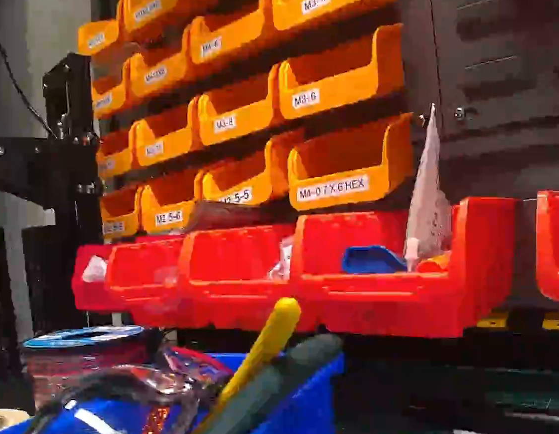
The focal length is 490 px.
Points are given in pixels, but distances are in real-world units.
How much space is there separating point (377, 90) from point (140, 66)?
30.1 cm

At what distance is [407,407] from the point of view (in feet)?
1.14

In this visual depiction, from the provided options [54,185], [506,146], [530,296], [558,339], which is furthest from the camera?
[54,185]

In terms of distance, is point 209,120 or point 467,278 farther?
point 209,120

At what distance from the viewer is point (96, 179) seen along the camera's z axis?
52.7cm

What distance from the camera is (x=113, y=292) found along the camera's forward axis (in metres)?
0.41

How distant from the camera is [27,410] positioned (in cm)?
41.7

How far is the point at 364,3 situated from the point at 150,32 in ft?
0.88

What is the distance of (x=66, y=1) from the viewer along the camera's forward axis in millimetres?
1005

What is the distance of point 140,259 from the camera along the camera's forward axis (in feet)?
1.42

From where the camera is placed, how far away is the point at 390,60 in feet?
1.31

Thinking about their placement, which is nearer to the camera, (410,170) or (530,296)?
(530,296)

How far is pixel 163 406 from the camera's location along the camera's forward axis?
0.17m

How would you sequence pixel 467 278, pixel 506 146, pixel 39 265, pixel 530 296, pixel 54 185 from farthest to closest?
pixel 39 265
pixel 54 185
pixel 506 146
pixel 530 296
pixel 467 278

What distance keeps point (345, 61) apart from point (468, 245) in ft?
0.89

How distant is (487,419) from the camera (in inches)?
11.93

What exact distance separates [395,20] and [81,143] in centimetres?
33.2

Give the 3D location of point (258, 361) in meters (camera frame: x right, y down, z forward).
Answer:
(-0.008, 0.052, 0.174)

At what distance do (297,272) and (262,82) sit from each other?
26.8cm

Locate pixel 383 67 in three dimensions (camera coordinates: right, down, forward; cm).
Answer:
(8.0, -11.7, 38.7)

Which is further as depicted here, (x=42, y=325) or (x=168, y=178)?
(x=42, y=325)

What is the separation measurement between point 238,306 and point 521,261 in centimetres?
21.9

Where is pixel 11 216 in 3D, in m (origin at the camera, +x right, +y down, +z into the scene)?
(-0.645, -0.015, 1.151)
